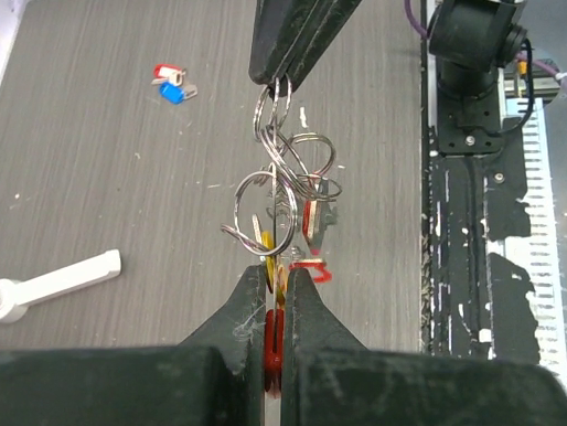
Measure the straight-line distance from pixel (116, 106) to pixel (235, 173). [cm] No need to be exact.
24

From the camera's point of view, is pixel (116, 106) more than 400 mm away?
Yes

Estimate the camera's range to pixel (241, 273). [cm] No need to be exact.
53

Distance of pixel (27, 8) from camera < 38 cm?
No

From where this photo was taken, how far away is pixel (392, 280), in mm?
485

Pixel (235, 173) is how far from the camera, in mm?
579

